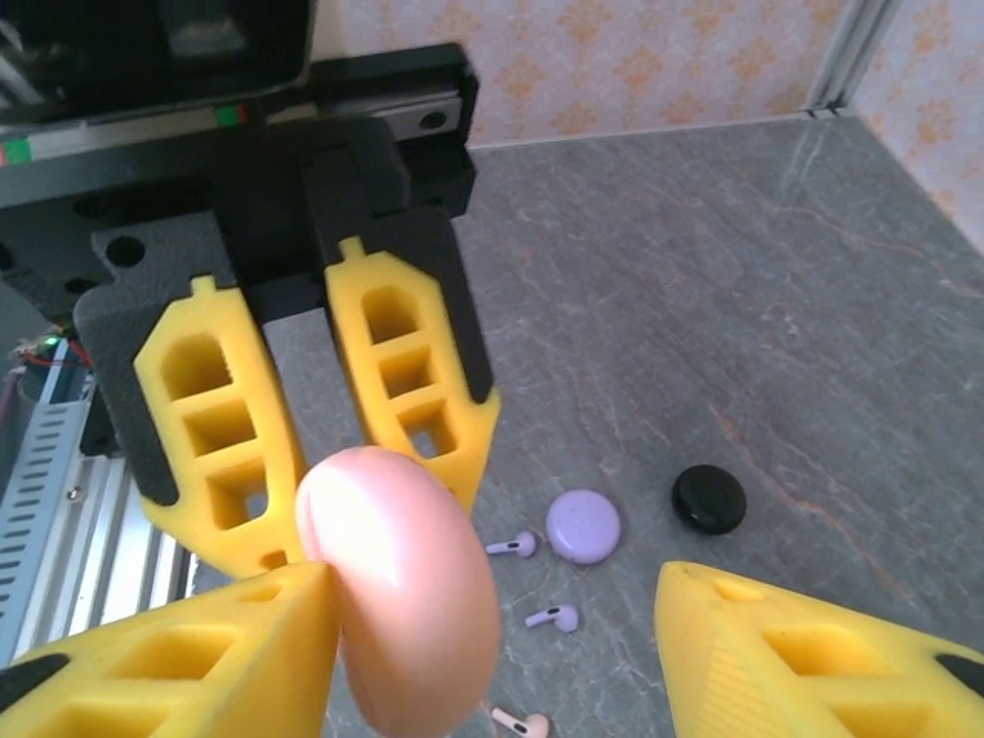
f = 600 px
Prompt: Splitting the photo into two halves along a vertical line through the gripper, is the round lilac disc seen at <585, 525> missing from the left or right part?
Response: Left.

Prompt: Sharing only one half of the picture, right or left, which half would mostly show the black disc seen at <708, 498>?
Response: Right.

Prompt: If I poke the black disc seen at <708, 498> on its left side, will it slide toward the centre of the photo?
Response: No.

